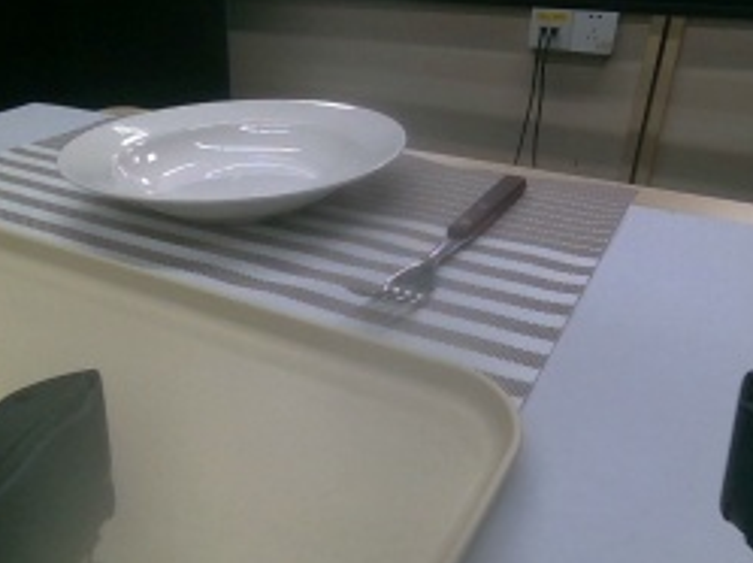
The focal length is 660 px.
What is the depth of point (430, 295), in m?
0.310
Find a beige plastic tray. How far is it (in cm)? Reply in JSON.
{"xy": [316, 449], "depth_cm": 21.5}
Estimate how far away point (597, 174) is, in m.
1.472
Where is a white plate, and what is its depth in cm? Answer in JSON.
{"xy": [225, 161], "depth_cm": 45.7}
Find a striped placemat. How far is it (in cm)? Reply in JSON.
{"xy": [288, 261], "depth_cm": 34.3}
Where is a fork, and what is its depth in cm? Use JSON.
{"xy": [406, 286], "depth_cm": 31.8}
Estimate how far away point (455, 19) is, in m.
1.439
